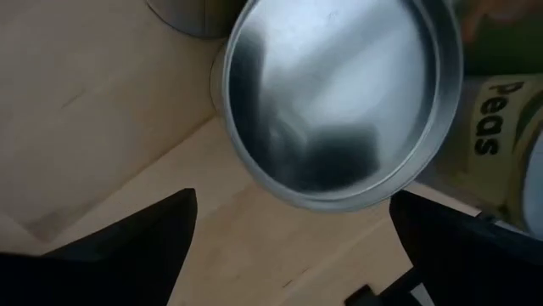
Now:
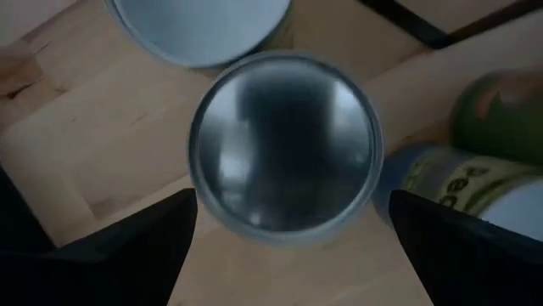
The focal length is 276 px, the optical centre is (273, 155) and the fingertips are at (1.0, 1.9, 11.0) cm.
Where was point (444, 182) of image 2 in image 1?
[474, 107]
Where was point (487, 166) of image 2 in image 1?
[518, 80]
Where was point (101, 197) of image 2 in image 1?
[36, 216]
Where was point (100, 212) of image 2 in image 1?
[44, 234]
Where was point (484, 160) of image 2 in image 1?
[504, 77]
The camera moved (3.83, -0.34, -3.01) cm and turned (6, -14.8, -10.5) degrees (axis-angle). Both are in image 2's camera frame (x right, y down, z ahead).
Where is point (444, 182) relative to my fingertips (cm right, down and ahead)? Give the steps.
Same point in image 1: (474, 107)
Lens distortion: small
Without the rotation = (474, 107) rotated by (-6, 14.8, 10.5) degrees = (614, 182)
Disparity in x = 614 - 444 = 170 px
Pixels from centre = 614 - 273 = 341 px
Depth = (focal length · move right - pixels from centre · move ahead) / disparity = (276 · 3.83 - 341 · (-3.01)) / 170 = (1057.08 - (-1026.41)) / 170 = 2083.49 / 170 = 12.3 cm
Right of the camera = (x - centre x) · depth / focal length = (444 - 273) · 12.3 / 276 = 7.6 cm
Down from the camera = (y - centre y) · depth / focal length = (182 - 155) · 12.3 / 276 = 1.2 cm
From the fingertips = (right, down, depth) - fingertips = (7.6, 1.2, 12.3) - (1.0, 1.9, 11.0) = (6.6, -0.7, 1.3) cm
Would the fingertips close on that exact spot? no
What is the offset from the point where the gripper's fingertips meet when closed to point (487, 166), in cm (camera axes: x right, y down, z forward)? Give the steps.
Same point in image 1: (518, 80)
Lens distortion: small
Without the rotation = (518, 80) rotated by (-6, 14.8, 10.5) degrees = (693, 158)
Disparity in x = 693 - 487 = 206 px
Pixels from centre = 693 - 273 = 420 px
Depth = (focal length · move right - pixels from centre · move ahead) / disparity = (276 · 3.83 - 420 · (-3.01)) / 206 = (1057.08 - (-1264.2)) / 206 = 2321.28 / 206 = 11.3 cm
Right of the camera = (x - centre x) · depth / focal length = (487 - 273) · 11.3 / 276 = 8.8 cm
Down from the camera = (y - centre y) · depth / focal length = (166 - 155) · 11.3 / 276 = 0.5 cm
From the fingertips = (right, down, depth) - fingertips = (8.8, 0.5, 11.3) - (1.0, 1.9, 11.0) = (7.8, -1.4, 0.3) cm
Would the fingertips close on that exact spot? no
